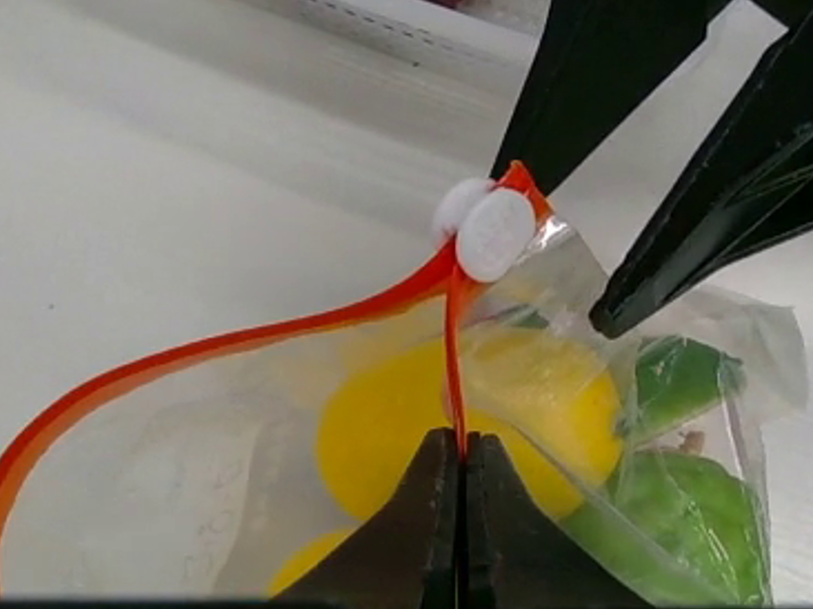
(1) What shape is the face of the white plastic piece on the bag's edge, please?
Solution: Rounded oval
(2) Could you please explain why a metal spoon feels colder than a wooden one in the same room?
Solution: Metal conducts heat away from your hand faster than wood does.
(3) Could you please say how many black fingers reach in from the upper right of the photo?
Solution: Two
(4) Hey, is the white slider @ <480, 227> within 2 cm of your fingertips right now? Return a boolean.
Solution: false
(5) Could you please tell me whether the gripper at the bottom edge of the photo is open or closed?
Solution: Closed
